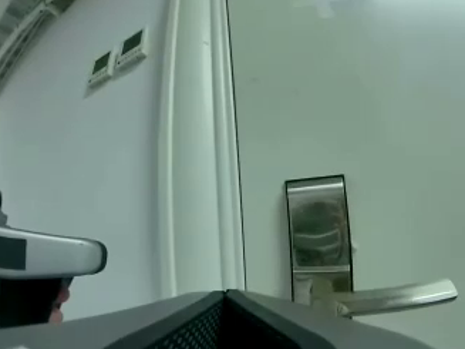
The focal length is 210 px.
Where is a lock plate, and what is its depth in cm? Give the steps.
Location: (319, 231)
Edges: (289, 241), (349, 237)
Size in the image = sqrt((349 - 289)^2 + (241 - 237)^2) = 60 px
Real size: about 6.7 cm
Distance from the camera = focal length * real size / size in the image = 210 * 6.7 / 60 = 23.4 cm
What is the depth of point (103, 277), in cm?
36.4
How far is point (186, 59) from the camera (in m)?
0.32
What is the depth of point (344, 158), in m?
0.23
